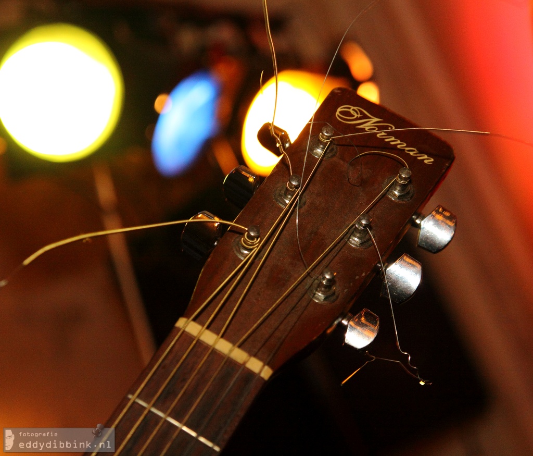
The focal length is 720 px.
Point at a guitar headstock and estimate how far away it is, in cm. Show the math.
Location: (320, 229)
Edges: (225, 340), (413, 124)
Size in the image = √((413 − 225)² + (340 − 124)²) = 286 px
True size ≈ 12.0 cm
Distance = focal length × true size ÷ size in the image = 720 × 12.0 ÷ 286 = 30.2 cm
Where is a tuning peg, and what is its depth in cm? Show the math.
Location: (402, 279)
Edges: (392, 300), (413, 258)
Size in the image = √((413 − 392)² + (300 − 258)²) = 47 px
True size ≈ 1.9 cm
Distance = focal length × true size ÷ size in the image = 720 × 1.9 ÷ 47 = 29.1 cm
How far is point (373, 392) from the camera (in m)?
0.426
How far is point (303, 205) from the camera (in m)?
0.307
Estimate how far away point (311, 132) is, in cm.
31.9
